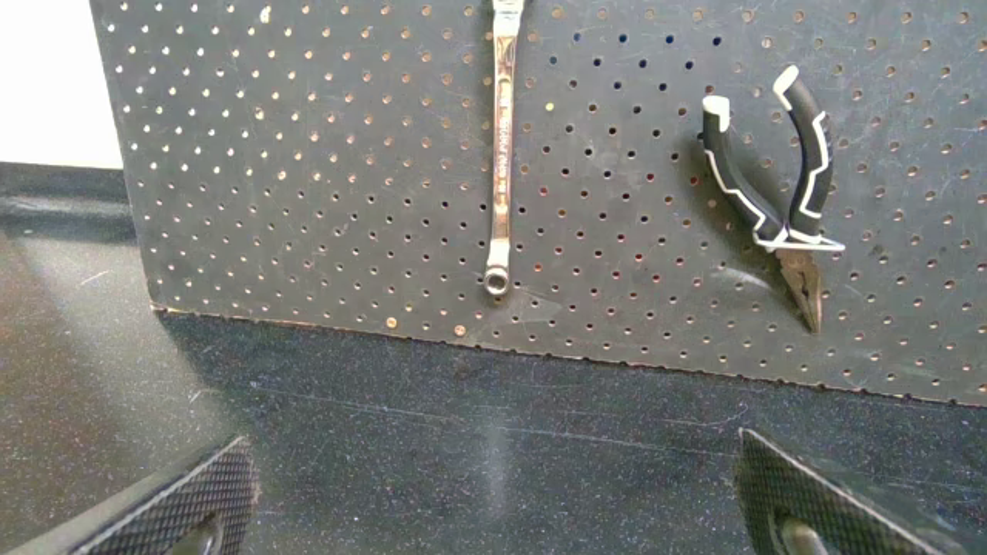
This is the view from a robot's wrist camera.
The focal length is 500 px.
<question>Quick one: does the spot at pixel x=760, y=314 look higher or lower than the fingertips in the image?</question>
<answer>higher</answer>
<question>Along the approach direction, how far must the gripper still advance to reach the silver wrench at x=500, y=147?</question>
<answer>approx. 0.245 meters</answer>
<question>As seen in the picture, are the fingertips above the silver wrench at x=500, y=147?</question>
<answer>no</answer>
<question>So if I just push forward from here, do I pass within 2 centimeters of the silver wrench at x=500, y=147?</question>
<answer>yes</answer>
